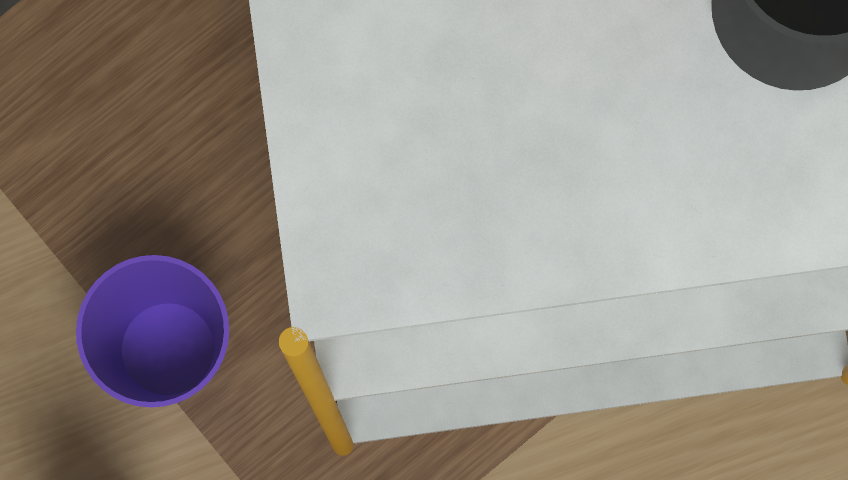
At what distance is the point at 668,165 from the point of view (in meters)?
1.276

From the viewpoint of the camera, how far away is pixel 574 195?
1.274 meters

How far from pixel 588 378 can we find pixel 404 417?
0.112m

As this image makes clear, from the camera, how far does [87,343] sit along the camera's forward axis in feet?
5.572

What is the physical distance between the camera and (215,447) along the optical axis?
176.8cm

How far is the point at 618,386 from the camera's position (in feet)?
5.787

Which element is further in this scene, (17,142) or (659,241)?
(17,142)

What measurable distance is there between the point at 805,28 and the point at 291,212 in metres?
0.235

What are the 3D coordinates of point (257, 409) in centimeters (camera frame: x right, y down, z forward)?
(-9.9, 10.1, 177.1)

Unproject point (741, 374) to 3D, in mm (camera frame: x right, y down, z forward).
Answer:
(188, 80, 1764)

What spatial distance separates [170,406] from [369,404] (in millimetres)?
119

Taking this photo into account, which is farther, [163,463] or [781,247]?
[163,463]

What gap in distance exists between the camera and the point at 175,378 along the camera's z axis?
1771 mm

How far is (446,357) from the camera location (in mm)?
1516

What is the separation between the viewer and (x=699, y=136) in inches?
50.30

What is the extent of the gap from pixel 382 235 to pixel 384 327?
40 millimetres

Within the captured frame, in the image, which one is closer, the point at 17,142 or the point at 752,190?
the point at 752,190

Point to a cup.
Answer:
[152,331]
